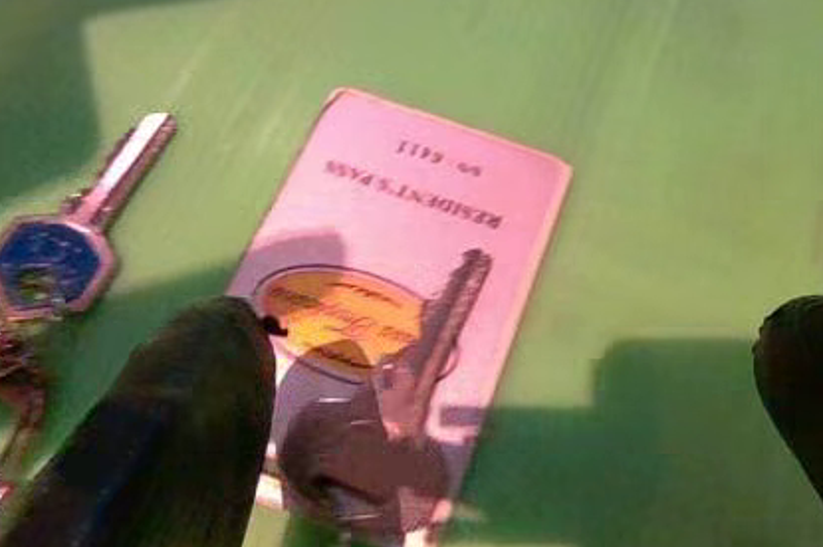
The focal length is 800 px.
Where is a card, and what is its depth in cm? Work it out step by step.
Position in the image: (395, 191)
Opposite edges: (237, 269), (502, 365)
Size in the image = sqrt((502 - 237)^2 + (365 - 269)^2) = 282 px
Actual size: about 5.1 cm
Distance = focal length * actual size / size in the image = 800 * 5.1 / 282 = 14.5 cm
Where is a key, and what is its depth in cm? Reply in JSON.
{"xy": [48, 266], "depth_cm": 13.8}
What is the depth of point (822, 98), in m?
0.164
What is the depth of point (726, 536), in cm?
12.5
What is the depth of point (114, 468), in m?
0.064
